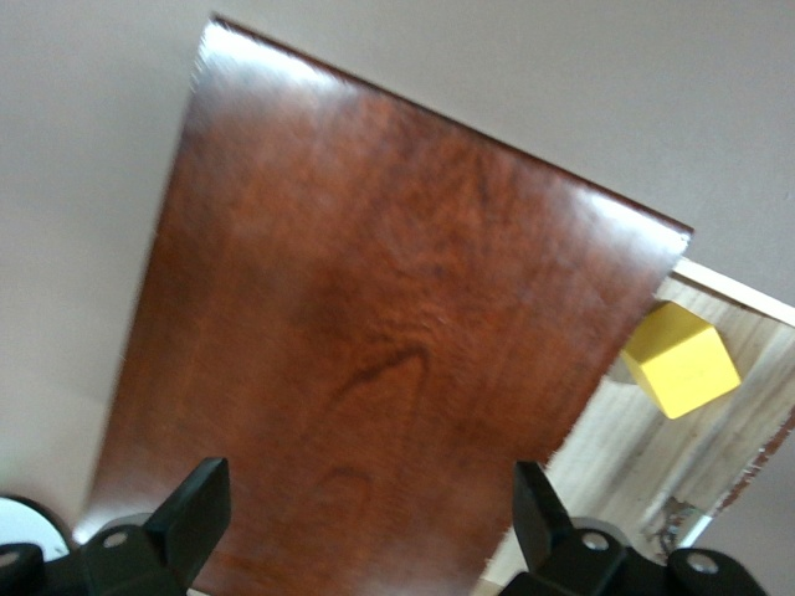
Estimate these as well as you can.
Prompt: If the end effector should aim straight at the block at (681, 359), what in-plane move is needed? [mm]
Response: Right 185 mm; up 15 mm

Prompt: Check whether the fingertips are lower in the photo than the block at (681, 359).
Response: Yes

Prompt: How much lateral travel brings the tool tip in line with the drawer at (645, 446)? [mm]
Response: Right 200 mm

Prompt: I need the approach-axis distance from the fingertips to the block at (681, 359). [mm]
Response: 136 mm

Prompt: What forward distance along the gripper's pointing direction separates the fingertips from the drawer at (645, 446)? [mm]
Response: 203 mm

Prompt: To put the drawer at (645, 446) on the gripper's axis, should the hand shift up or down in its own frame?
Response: Down

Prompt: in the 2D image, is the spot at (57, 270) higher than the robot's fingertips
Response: Yes

